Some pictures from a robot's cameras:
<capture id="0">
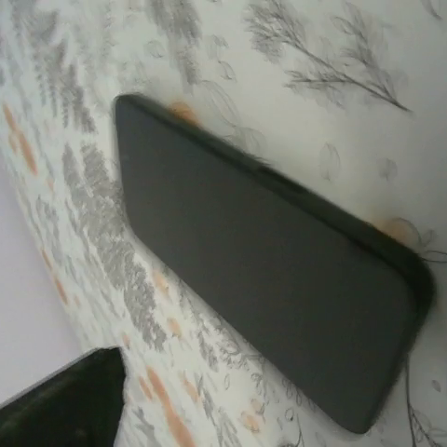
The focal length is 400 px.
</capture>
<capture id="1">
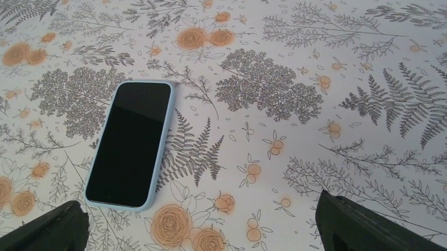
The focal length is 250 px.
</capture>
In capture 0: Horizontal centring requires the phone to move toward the left.
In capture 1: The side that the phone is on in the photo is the left.
